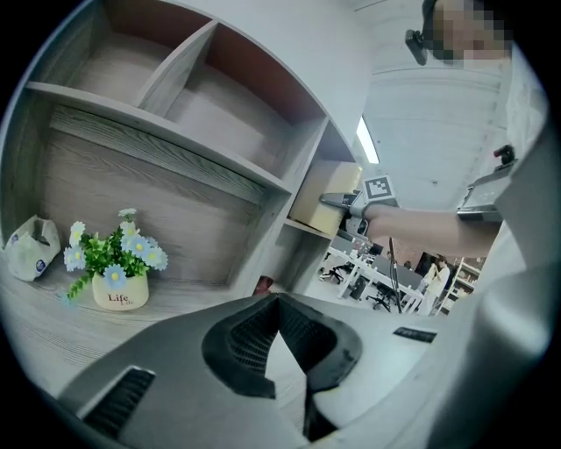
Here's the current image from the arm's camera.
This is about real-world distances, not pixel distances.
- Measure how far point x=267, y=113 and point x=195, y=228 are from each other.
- roughly 14.5 inches
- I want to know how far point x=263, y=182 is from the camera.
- roughly 11.9 inches
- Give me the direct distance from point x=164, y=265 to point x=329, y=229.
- roughly 15.5 inches
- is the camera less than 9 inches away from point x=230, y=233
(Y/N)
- N
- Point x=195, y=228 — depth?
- roughly 11.9 inches
